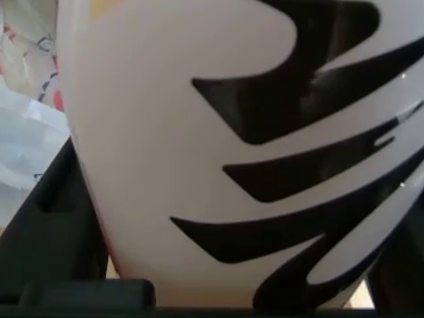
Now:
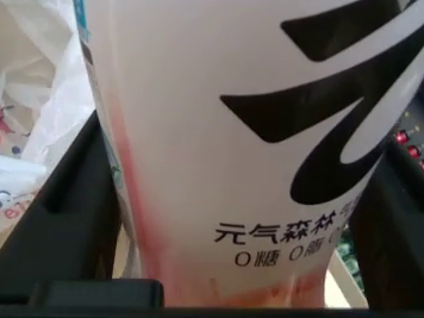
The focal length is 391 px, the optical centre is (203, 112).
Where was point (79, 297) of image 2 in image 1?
on the gripper
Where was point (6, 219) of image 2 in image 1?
hidden
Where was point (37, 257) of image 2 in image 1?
on the gripper
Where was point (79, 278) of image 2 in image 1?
on the gripper
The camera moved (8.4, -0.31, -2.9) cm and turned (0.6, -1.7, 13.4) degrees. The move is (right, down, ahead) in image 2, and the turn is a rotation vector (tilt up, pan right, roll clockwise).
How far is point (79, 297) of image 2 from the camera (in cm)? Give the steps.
In image 1: it moves with the camera, so can't triangulate
Estimated depth ≈ 6.2 cm
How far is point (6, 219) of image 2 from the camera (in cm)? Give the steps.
In image 1: hidden, so can't triangulate
Estimated depth ≈ 25.0 cm
